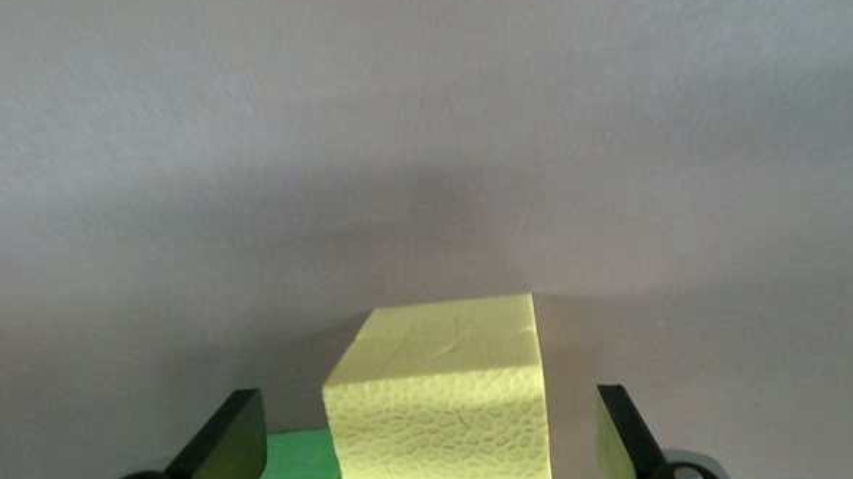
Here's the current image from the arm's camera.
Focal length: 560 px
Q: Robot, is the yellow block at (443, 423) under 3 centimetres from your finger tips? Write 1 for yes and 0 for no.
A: 1
